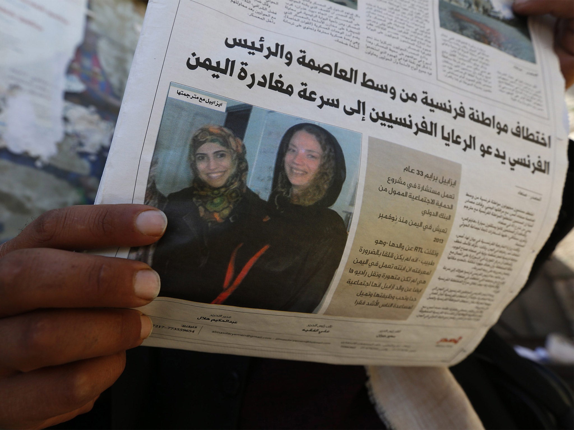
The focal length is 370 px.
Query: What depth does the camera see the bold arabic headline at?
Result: 9 inches.
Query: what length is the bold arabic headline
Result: 9 inches.
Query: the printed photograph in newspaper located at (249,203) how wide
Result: 5 inches.
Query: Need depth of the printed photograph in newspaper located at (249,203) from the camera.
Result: 8 inches.
